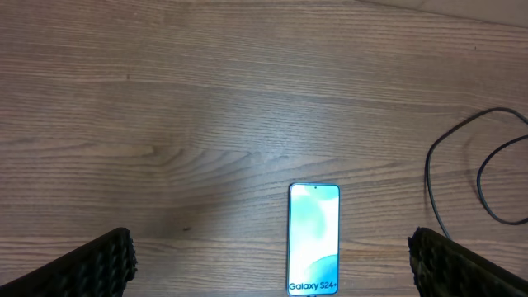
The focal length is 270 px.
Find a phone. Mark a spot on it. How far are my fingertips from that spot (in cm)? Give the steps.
Where the fingertips would meet: at (262, 243), depth ≈ 9.5 cm
Phone: at (312, 272), depth ≈ 37.7 cm
Ahead = object depth - fingertip depth = 37.7 - 9.5 = 28.2 cm
Right of the fingertips ≈ 6.8 cm
Down from the fingertips ≈ 14.1 cm
Total distance = sqrt(ahead^2 + right^2 + down^2) = sqrt(28.2^2 + 6.8^2 + 14.1^2) = 32.3 cm
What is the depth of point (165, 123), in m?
0.36
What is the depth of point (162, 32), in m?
0.37
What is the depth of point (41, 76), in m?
0.34
